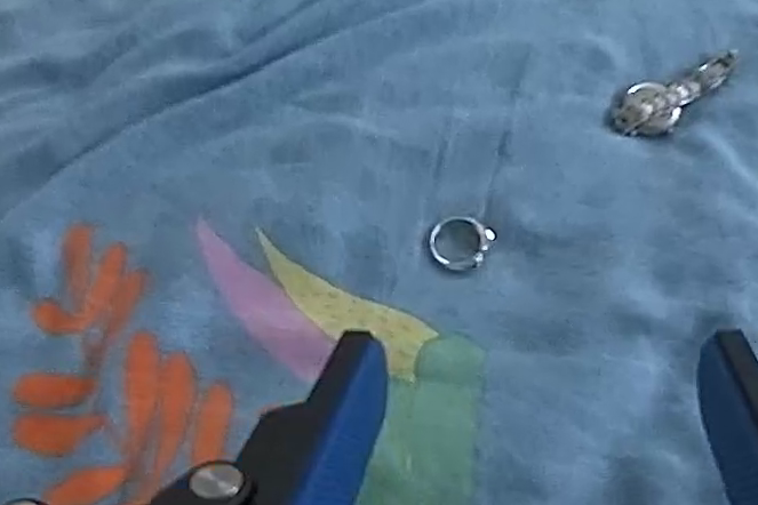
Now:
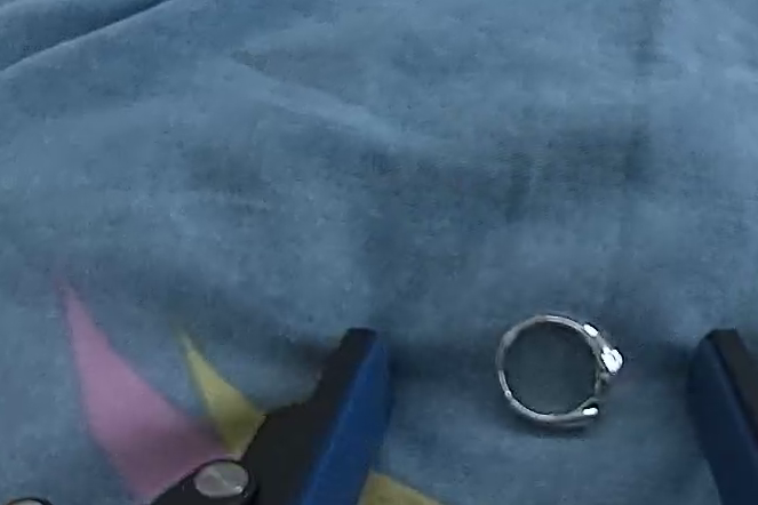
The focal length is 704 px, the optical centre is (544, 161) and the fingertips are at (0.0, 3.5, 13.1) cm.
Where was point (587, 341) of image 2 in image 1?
[476, 228]
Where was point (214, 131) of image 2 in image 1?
[284, 138]
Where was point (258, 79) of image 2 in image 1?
[306, 113]
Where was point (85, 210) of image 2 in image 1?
[214, 181]
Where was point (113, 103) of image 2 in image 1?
[225, 131]
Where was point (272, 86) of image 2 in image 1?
[314, 115]
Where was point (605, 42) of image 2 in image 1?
[493, 85]
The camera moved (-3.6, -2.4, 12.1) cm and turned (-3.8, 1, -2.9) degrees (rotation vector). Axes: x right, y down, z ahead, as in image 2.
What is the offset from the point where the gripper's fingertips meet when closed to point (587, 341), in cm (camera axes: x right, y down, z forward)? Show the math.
Match in image 1: (476, 228)
Lens distortion: small
With the camera's turn undone = (476, 228) rotated by (3.8, -1, 2.9) degrees = (462, 177)
Parallax in y = 177 - 341 = -164 px
Pixels from centre = 177 - 161 = 16 px
Depth = (focal length × move down - pixels from centre × move ahead) / parallax = (704 × (-2.4) - 16 × 12.1) / (-164) = (-1689.6 - 193.6) / (-164) = -1883.2 / (-164) = 11.5 cm
Right of the camera = (x - centre x) × depth / focal length = (587 - 544) × 11.5 / 704 = 0.7 cm
Down from the camera = (y - centre y) × depth / focal length = (341 - 161) × 11.5 / 704 = 2.9 cm
From the fingertips = (right, down, depth) - fingertips = (0.7, 2.9, 11.5) - (0.0, 3.5, 13.1) = (0.7, -0.6, -1.6) cm
Between the fingers? yes
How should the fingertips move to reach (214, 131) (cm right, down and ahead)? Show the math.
Match in image 1: (284, 138)
Lens distortion: large, but it has little effect on this depth
With the camera's turn undone = (284, 138) rotated by (3.8, -1, 2.9) degrees = (271, 77)
Parallax in x = 271 - 214 = 57 px
Pixels from centre = 271 - 544 = -273 px
Depth = (focal length × move right - pixels from centre × move ahead) / parallax = (704 × (-3.6) - (-273) × 12.1) / 57 = (-2534.4 - (-3303.3)) / 57 = 768.9 / 57 = 13.5 cm
Right of the camera ≈ -6.9 cm
Down from the camera ≈ -0.6 cm
From the fingertips = (right, down, depth) - fingertips = (-6.9, -0.6, 13.5) - (0.0, 3.5, 13.1) = (-6.9, -4.1, 0.4) cm
Between the fingers? no
